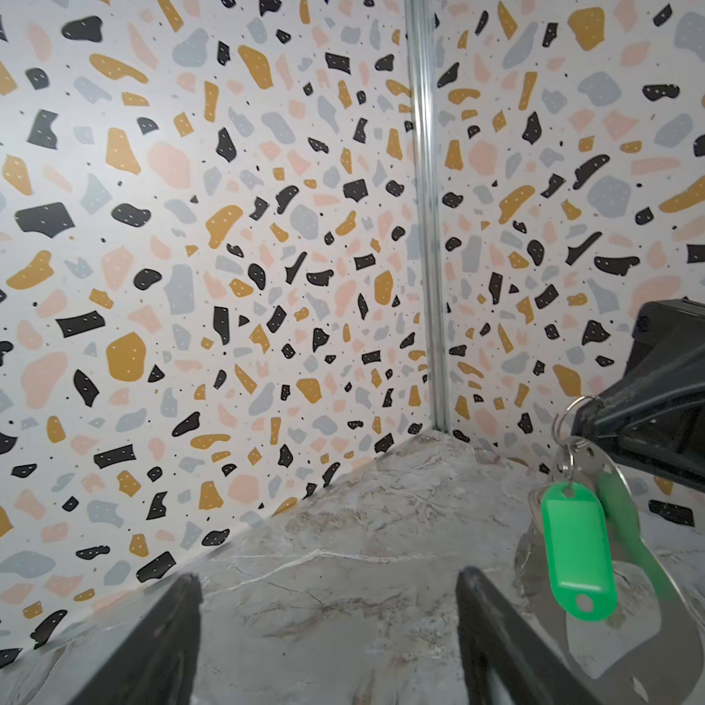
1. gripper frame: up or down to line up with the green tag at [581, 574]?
Go down.
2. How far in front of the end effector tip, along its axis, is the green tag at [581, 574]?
Looks like 33 millimetres.
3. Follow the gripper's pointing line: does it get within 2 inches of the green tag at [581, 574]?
No
